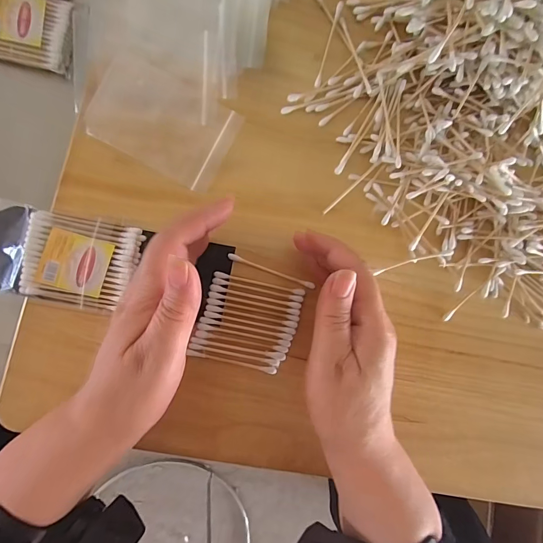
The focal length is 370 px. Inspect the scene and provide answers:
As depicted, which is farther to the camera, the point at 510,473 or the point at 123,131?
the point at 510,473

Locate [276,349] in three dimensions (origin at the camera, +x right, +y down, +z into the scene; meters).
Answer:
(0.004, 0.060, 0.289)

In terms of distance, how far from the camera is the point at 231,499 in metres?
0.781

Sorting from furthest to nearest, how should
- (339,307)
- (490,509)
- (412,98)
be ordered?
(490,509) → (412,98) → (339,307)

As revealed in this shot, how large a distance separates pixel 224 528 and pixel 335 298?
0.777 meters

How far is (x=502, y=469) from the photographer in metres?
0.320

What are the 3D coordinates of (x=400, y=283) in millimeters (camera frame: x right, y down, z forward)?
(108, 10, 314)

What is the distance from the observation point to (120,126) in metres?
0.275

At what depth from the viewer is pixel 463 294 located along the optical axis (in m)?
0.316

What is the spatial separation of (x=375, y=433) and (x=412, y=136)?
23.2cm

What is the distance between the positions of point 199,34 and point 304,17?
87mm

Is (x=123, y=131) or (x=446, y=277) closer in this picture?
(x=123, y=131)

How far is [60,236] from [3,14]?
0.193m

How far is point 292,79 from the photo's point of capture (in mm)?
301

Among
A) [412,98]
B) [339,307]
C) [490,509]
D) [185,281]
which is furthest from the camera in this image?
[490,509]

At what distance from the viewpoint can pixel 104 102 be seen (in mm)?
273

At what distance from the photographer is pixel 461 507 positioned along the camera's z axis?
353 millimetres

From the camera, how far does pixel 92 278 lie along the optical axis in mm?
262

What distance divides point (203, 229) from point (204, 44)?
159 mm

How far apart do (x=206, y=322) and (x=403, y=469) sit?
164 millimetres

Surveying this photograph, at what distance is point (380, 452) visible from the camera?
22.6cm

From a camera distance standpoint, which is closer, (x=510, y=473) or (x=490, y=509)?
(x=510, y=473)

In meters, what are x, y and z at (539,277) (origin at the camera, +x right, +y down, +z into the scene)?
(0.237, 0.005, 0.331)
